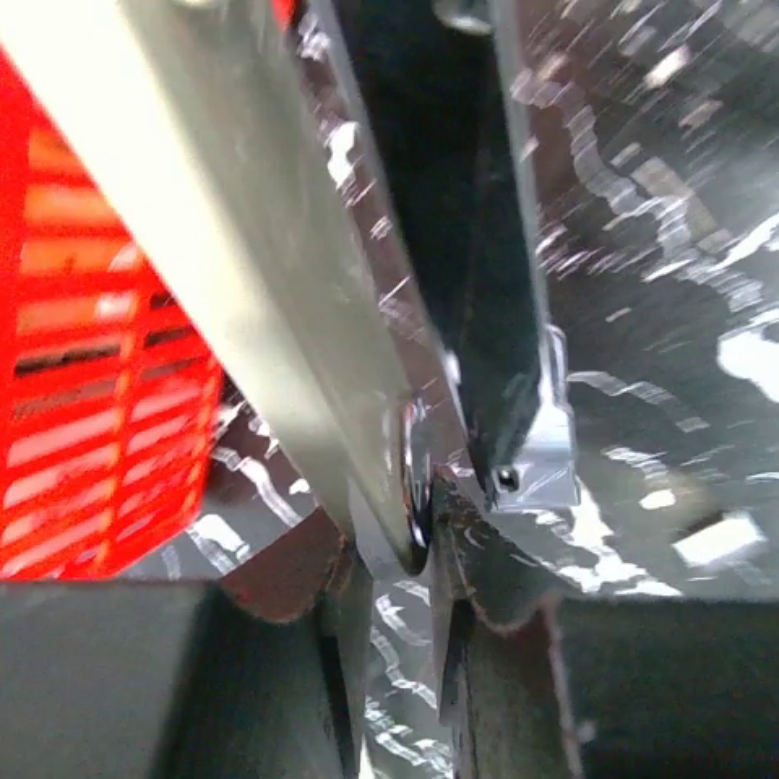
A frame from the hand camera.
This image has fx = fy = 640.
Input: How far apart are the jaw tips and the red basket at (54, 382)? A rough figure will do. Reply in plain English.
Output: Looks like 125 millimetres.
